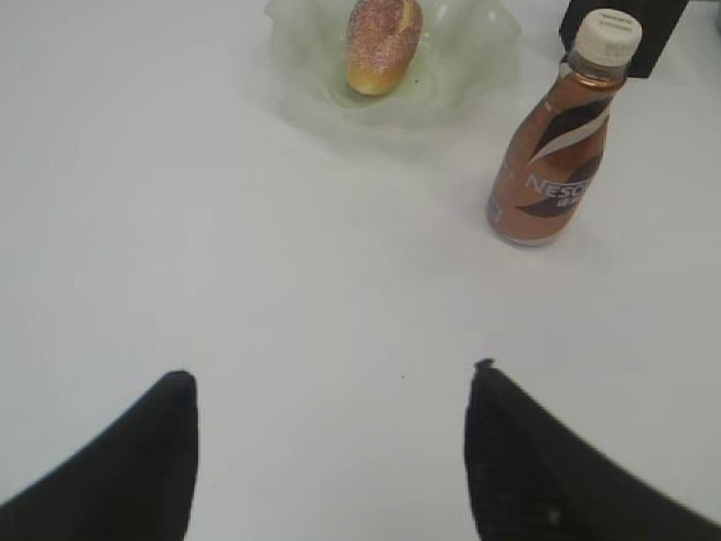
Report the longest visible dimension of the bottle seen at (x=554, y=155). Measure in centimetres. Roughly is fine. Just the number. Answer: 16
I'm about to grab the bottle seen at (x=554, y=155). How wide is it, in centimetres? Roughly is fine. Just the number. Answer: 5
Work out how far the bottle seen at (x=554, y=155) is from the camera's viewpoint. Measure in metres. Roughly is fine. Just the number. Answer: 0.39
